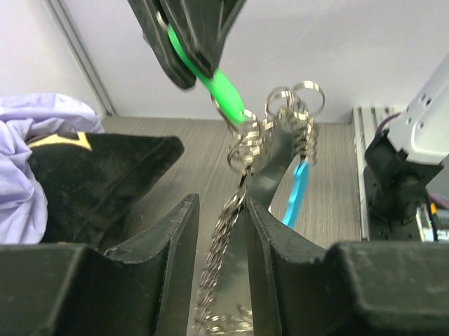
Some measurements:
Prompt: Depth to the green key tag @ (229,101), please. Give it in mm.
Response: About 111 millimetres.

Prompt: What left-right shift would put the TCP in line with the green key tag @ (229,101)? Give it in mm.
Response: Right 4 millimetres.

